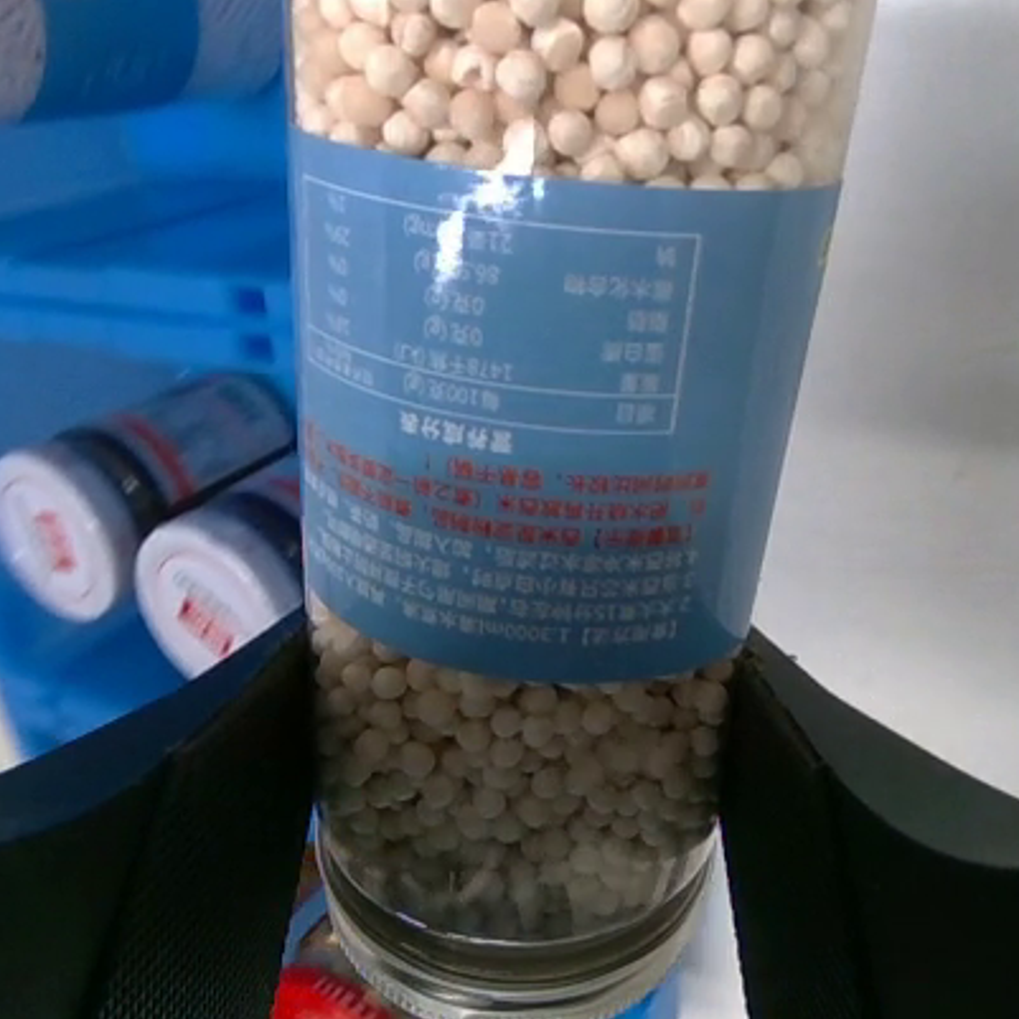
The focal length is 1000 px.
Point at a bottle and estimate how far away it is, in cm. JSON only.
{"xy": [69, 501], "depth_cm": 31.5}
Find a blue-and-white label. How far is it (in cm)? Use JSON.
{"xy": [550, 367], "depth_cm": 9.2}
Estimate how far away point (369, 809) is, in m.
0.122
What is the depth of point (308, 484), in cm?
11.5
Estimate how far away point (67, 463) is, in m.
0.317
